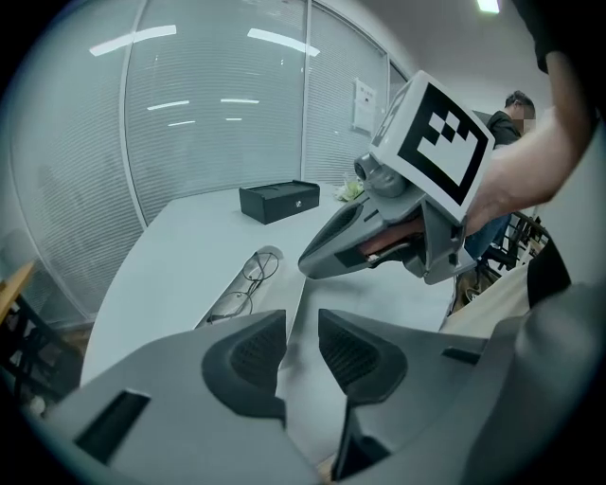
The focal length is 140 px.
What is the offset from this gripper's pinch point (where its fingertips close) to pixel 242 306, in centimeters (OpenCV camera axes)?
(-9.0, 3.5, 6.8)

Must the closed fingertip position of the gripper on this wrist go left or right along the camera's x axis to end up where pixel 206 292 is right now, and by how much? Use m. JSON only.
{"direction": "left", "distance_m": 0.156}

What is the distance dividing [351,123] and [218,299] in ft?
5.19

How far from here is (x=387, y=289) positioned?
0.21 m

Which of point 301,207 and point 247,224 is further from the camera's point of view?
point 301,207

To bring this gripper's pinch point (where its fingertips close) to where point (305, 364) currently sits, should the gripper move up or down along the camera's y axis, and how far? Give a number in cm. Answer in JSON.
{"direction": "down", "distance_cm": 7.6}

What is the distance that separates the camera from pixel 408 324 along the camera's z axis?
0.522 feet

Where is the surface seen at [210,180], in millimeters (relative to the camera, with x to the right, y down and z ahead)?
(-554, -369, 739)

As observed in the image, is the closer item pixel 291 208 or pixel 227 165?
pixel 291 208

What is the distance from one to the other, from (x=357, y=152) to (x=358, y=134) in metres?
0.18

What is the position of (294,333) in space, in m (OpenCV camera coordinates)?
(-0.010, 0.110, 0.154)

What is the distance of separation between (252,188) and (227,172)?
49.7 cm

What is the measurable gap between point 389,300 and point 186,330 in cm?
29.2

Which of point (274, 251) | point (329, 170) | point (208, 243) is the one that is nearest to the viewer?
point (274, 251)

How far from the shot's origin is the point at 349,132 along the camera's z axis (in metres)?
1.11

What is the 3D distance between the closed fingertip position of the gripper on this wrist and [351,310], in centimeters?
10.5

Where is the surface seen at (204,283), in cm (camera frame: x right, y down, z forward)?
(-16.1, 6.9, 20.5)

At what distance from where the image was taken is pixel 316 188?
511 mm

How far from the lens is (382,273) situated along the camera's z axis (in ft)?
0.82

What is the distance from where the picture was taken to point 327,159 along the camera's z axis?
1.12 m

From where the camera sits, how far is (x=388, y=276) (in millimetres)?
243

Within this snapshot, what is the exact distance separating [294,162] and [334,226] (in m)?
1.01

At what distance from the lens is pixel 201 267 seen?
0.23 metres

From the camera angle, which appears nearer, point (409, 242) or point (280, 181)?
point (409, 242)

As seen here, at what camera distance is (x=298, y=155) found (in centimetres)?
97.4

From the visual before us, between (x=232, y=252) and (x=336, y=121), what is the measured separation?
1.33 meters

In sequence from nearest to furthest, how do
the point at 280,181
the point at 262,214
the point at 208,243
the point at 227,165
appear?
the point at 208,243 → the point at 262,214 → the point at 227,165 → the point at 280,181
